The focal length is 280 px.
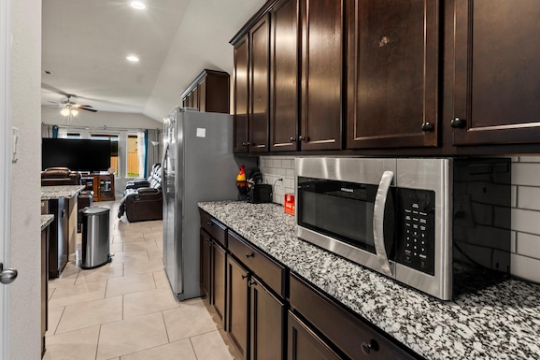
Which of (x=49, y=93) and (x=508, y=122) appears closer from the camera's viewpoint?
(x=508, y=122)

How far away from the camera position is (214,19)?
2602 mm

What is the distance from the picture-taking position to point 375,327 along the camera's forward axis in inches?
32.3

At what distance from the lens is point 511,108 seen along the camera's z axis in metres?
0.78

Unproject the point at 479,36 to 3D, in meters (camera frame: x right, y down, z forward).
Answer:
(0.60, -0.41, 0.84)

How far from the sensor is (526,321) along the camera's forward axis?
2.52ft

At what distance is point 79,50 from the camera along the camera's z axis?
3809mm

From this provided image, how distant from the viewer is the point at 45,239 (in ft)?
5.65

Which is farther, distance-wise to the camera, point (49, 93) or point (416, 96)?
point (49, 93)

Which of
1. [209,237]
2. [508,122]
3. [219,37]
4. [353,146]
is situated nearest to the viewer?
[508,122]

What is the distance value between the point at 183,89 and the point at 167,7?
2.34m

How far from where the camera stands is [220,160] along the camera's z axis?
8.84 feet

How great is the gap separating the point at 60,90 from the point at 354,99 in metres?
6.87

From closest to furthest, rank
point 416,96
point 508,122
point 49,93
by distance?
point 508,122
point 416,96
point 49,93

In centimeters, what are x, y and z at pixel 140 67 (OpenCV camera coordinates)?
(-208, -179, 449)

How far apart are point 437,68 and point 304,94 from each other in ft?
2.70

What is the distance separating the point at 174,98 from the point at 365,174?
5.51 m

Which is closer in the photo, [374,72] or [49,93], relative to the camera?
[374,72]

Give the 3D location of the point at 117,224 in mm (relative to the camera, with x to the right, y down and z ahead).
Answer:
(-2952, 863, 5383)

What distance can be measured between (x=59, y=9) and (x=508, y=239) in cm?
388

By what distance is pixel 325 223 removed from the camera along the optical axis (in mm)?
1329

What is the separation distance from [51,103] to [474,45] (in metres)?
9.03

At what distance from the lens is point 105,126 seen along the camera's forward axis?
854 cm
